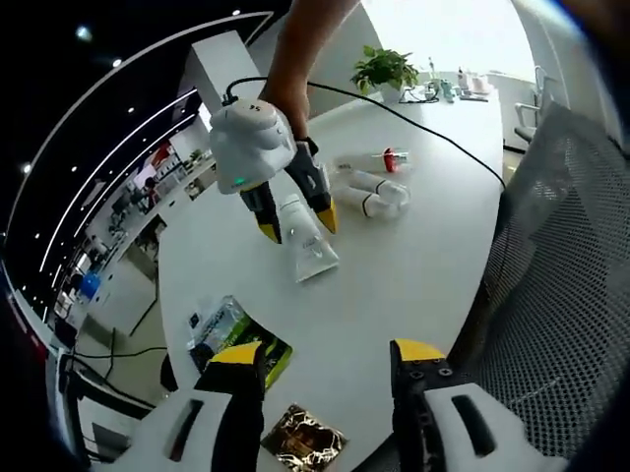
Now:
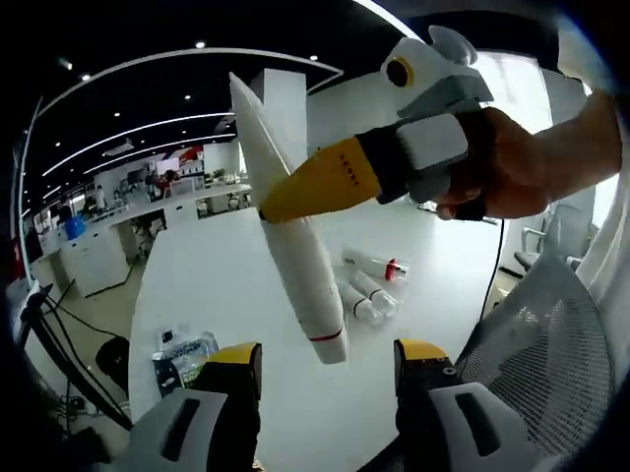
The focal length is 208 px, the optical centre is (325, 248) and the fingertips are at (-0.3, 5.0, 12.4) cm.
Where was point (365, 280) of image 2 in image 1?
[367, 177]
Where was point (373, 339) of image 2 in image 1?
[393, 235]
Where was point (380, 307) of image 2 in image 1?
[390, 198]
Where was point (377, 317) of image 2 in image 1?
[390, 209]
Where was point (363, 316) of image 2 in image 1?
[374, 212]
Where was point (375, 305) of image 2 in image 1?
[384, 197]
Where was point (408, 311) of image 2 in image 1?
[421, 195]
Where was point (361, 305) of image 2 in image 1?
[369, 201]
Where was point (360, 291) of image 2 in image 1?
[364, 189]
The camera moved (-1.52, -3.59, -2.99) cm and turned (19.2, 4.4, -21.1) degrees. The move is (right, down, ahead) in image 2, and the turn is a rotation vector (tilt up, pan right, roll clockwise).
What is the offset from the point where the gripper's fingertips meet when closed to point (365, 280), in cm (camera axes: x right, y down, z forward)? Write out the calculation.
Same point in image 1: (367, 177)
Lens distortion: too large to triangulate
Estimated depth ≈ 36.5 cm
Right of the camera ≈ 7.3 cm
Down from the camera ≈ 5.8 cm
From the fingertips = (right, down, depth) − fingertips = (7.3, 5.8, 36.5) − (-0.3, 5.0, 12.4) = (7.6, 0.8, 24.1) cm
Between the fingers? no
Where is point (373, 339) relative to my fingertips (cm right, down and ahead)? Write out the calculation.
Same point in image 1: (393, 235)
Lens distortion: too large to triangulate
Estimated depth ≈ 27.0 cm
Right of the camera ≈ 6.9 cm
Down from the camera ≈ 13.0 cm
From the fingertips = (right, down, depth) − fingertips = (6.9, 13.0, 27.0) − (-0.3, 5.0, 12.4) = (7.2, 8.0, 14.6) cm
Between the fingers? no
